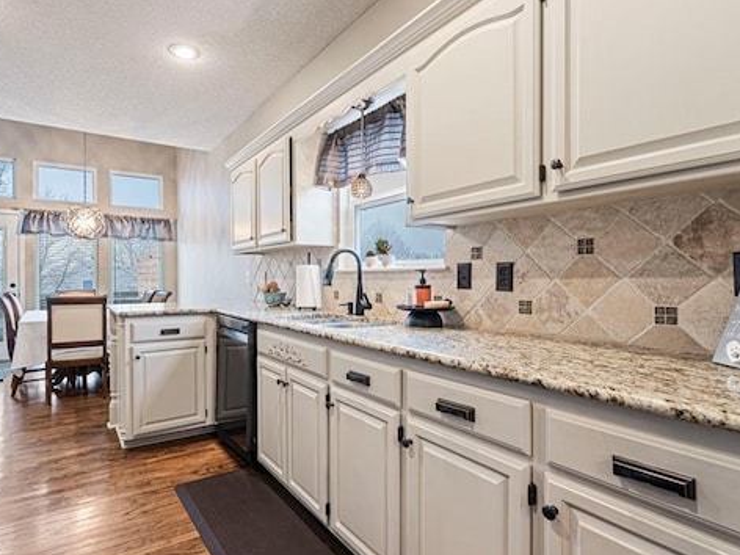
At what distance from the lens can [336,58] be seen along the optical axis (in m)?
2.80

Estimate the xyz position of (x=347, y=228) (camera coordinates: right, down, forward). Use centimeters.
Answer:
(-17, -33, 296)

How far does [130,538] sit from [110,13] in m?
2.70

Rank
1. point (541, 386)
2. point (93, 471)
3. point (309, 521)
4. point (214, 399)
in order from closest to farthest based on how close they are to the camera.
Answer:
point (541, 386), point (309, 521), point (93, 471), point (214, 399)

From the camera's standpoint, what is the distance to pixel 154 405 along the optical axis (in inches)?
111

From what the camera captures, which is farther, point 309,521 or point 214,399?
point 214,399

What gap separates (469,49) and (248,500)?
2264 millimetres

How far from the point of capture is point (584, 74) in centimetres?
131

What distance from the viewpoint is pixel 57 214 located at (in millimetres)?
5759

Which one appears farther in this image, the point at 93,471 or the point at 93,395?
the point at 93,395

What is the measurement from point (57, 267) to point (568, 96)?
6.81m

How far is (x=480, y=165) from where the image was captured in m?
1.61

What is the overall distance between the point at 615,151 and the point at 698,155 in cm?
19

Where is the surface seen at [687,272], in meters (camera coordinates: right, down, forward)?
(0.91, -0.02, 1.37)

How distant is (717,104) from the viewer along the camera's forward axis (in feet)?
3.54

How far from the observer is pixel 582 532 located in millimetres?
994

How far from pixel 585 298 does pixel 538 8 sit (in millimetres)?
940

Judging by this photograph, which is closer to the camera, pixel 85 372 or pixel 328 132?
pixel 328 132

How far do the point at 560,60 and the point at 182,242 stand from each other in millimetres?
6396

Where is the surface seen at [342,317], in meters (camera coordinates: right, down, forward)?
(-0.18, 0.24, 2.63)

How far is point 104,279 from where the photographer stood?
6.25m

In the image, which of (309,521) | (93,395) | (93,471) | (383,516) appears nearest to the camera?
(383,516)

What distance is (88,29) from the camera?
8.07ft
